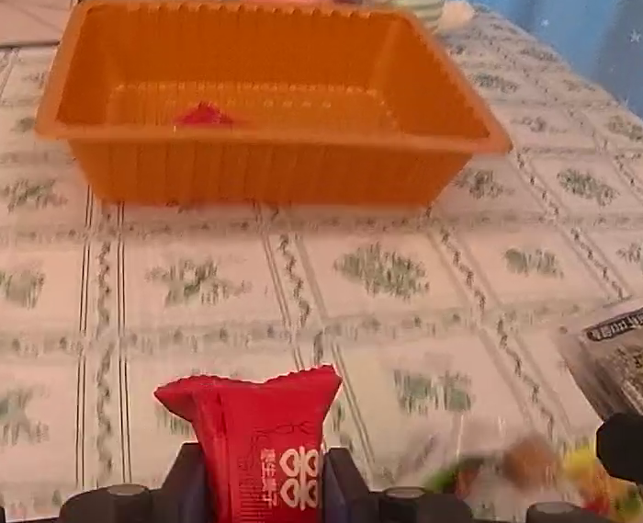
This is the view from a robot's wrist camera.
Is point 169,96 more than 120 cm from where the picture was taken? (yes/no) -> no
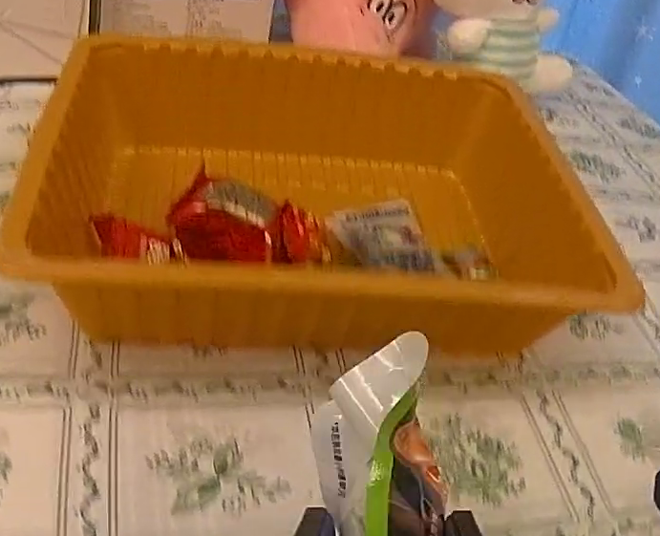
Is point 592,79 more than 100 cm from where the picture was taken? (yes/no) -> no
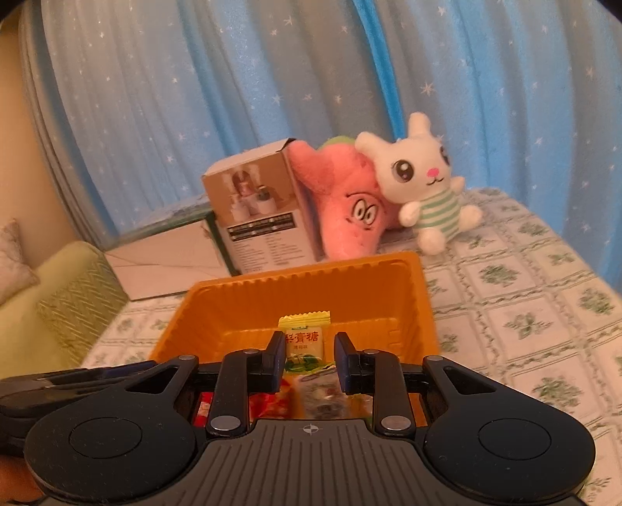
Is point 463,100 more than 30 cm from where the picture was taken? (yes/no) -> yes
